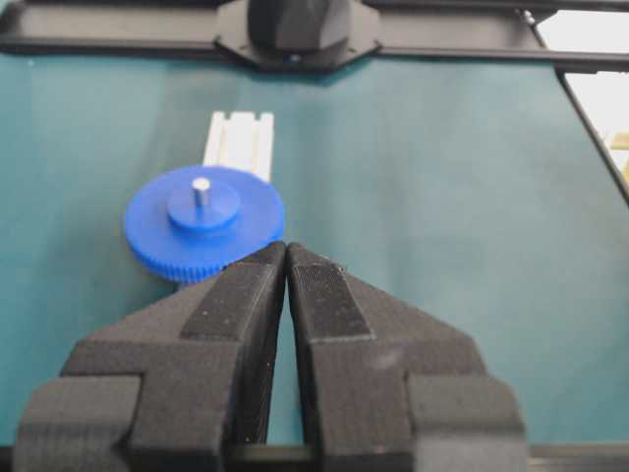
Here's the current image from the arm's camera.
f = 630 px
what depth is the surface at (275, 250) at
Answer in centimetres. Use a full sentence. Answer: The camera is separated from the surface at (275, 250) by 15.4 centimetres.
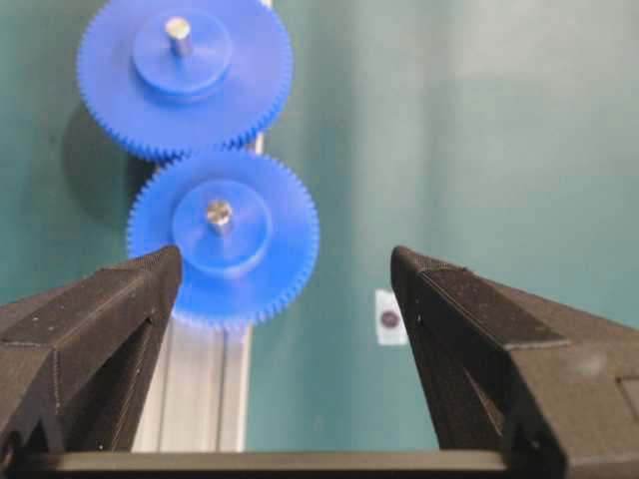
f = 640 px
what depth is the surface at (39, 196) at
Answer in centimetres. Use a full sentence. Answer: The camera is separated from the surface at (39, 196) by 38.8 centimetres.
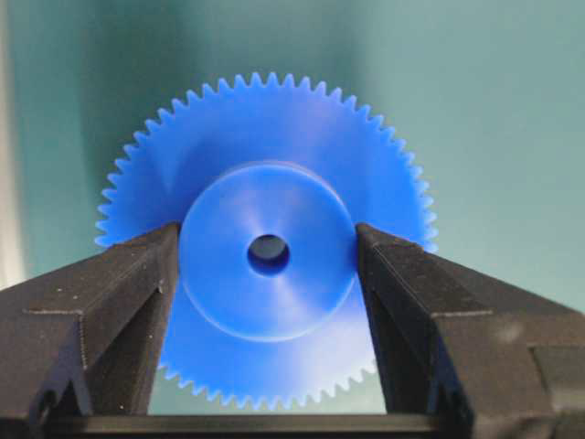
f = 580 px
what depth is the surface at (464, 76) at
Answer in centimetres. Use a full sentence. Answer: The camera is separated from the surface at (464, 76) by 18.4 centimetres.
